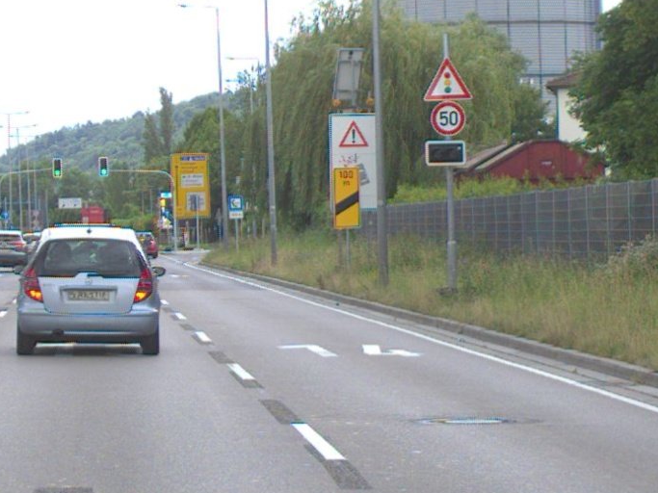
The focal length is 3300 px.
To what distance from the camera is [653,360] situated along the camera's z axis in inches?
1370

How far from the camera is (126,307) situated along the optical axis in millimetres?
39217

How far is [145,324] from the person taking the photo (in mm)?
39303

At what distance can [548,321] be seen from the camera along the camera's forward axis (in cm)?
4505
